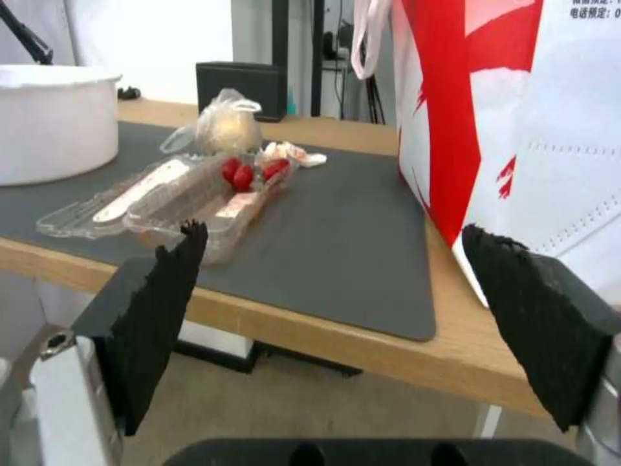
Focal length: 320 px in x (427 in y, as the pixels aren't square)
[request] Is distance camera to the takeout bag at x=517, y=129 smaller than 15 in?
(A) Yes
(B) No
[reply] A
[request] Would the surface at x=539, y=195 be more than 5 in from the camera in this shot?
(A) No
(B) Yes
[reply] B
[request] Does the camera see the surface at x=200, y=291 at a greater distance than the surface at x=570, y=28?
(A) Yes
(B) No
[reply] A
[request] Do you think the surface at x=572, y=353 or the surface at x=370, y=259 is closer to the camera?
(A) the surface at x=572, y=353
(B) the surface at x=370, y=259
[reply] A
